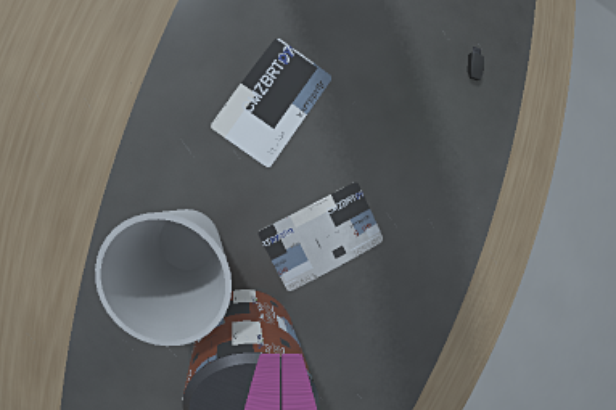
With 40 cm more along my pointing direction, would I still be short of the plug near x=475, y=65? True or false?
false

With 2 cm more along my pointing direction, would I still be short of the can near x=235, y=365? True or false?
true

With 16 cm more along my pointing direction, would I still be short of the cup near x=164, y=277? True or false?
false

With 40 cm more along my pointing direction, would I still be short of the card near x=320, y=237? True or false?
false

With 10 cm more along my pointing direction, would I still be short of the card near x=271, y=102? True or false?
true

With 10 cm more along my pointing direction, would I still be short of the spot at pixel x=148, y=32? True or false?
true

